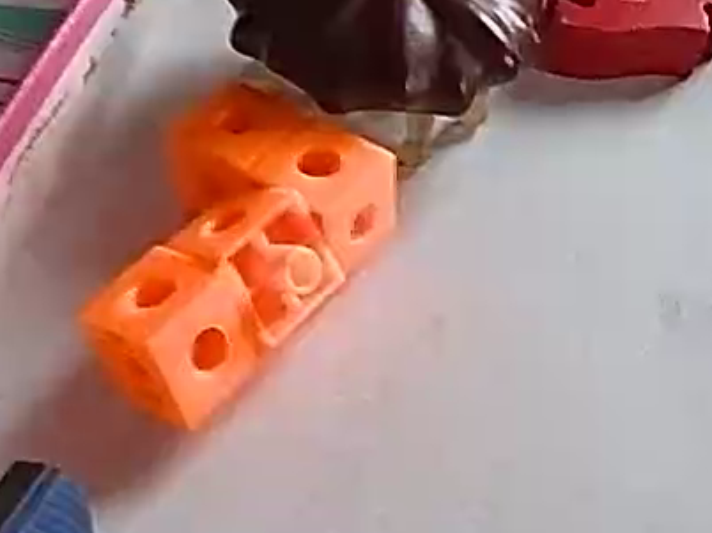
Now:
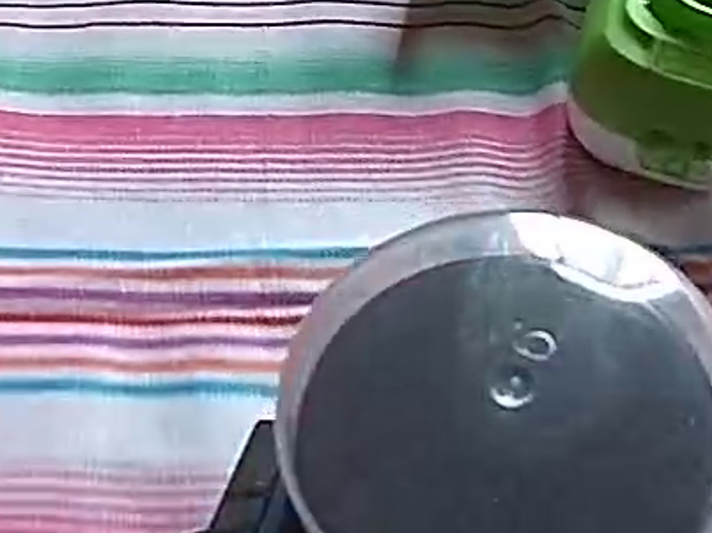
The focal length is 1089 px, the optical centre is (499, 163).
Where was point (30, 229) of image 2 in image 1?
out of view
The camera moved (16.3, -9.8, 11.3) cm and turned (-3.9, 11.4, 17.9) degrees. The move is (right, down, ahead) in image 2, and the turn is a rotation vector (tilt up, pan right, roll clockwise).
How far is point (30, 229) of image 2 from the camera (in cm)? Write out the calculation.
Match in image 1: out of view, so can't triangulate
Depth ≈ 20.5 cm
